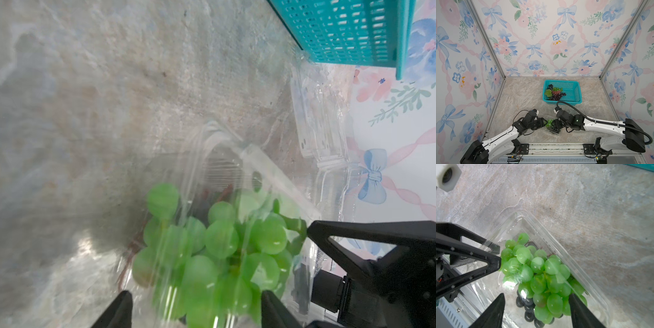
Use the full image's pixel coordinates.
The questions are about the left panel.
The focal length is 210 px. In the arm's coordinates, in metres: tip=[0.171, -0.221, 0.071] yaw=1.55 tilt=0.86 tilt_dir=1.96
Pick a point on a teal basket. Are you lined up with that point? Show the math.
Teal basket: at (357, 26)
Spot straight below the gripper: (131, 252)
Error right in the image ≈ 0.207 m
Error up in the image ≈ 0.168 m
Image right, in the arm's axes = (cos(yaw), sin(yaw)) = (cos(1.55), sin(1.55)) = (0.021, 1.000)
Image up, in the arm's axes = (-sin(yaw), cos(yaw)) = (-1.000, 0.021)
Move = error right · image right + error up · image up = 0.207 · (0.021, 1.000) + 0.168 · (-1.000, 0.021) = (-0.164, 0.211) m
Target = tip + move = (0.171, -0.221) + (-0.164, 0.211) = (0.007, -0.010) m
Length of the move = √((-0.164)² + 0.211²) = 0.267 m
Lined up (within 0.02 m)? 0.267 ≥ 0.02, so no
